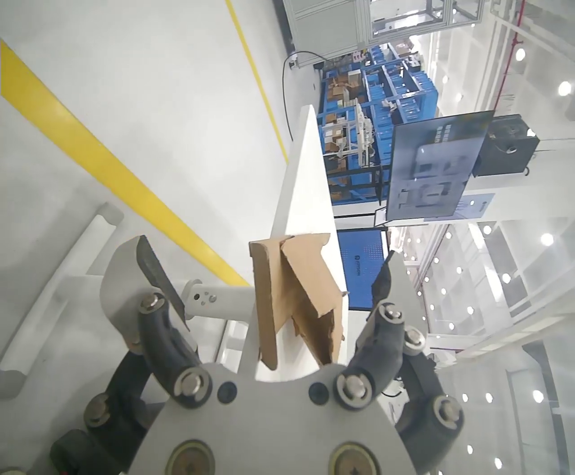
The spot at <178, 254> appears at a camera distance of 80.3 centimetres.
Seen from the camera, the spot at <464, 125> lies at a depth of 171.8 centimetres.
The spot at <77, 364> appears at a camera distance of 46.1 centimetres.
